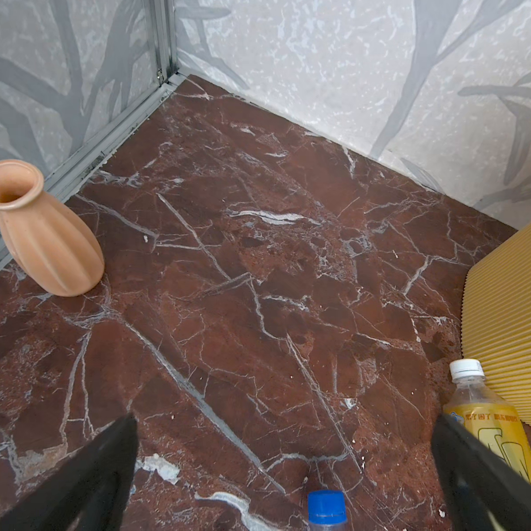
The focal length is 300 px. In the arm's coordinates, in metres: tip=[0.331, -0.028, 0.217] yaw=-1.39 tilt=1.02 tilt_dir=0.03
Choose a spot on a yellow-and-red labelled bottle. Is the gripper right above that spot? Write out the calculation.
Yellow-and-red labelled bottle: pixel (478, 408)
Spot straight below the gripper: (223, 448)
Offset right in the picture ≈ 0.230 m
Offset up in the picture ≈ 0.029 m
Picture right, in the arm's axes = (cos(yaw), sin(yaw)) = (cos(-1.39), sin(-1.39)) = (0.180, -0.984)
Picture up, in the arm's axes = (-sin(yaw), cos(yaw)) = (0.984, 0.180)
Move = offset right × picture right + offset up × picture up = 0.230 × (0.180, -0.984) + 0.029 × (0.984, 0.180) = (0.070, -0.221) m
Target = tip + move = (0.331, -0.028) + (0.070, -0.221) = (0.401, -0.249) m
Distance to move = √(0.070² + (-0.221)²) = 0.232 m
Lined up (within 0.02 m)? 0.232 ≥ 0.02, so no
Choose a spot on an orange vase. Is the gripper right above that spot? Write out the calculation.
Orange vase: pixel (53, 246)
Spot straight below the gripper: (223, 448)
Offset right in the picture ≈ -0.149 m
Offset up in the picture ≈ 0.126 m
Picture right, in the arm's axes = (cos(yaw), sin(yaw)) = (cos(-1.39), sin(-1.39)) = (0.180, -0.984)
Picture up, in the arm's axes = (-sin(yaw), cos(yaw)) = (0.984, 0.180)
Move = offset right × picture right + offset up × picture up = -0.149 × (0.180, -0.984) + 0.126 × (0.984, 0.180) = (0.097, 0.169) m
Target = tip + move = (0.331, -0.028) + (0.097, 0.169) = (0.428, 0.141) m
Distance to move = √(0.097² + 0.169²) = 0.195 m
Lined up (within 0.02 m)? 0.195 ≥ 0.02, so no
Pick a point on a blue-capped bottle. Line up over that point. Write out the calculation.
Blue-capped bottle: pixel (327, 513)
Spot straight below the gripper: (223, 448)
Offset right in the picture ≈ 0.080 m
Offset up in the picture ≈ -0.042 m
Picture right, in the arm's axes = (cos(yaw), sin(yaw)) = (cos(-1.39), sin(-1.39)) = (0.180, -0.984)
Picture up, in the arm's axes = (-sin(yaw), cos(yaw)) = (0.984, 0.180)
Move = offset right × picture right + offset up × picture up = 0.080 × (0.180, -0.984) + (-0.042) × (0.984, 0.180) = (-0.027, -0.086) m
Target = tip + move = (0.331, -0.028) + (-0.027, -0.086) = (0.304, -0.114) m
Distance to move = √((-0.027)² + (-0.086)²) = 0.090 m
Lined up before the move (within 0.02 m)? 0.090 ≥ 0.02, so no
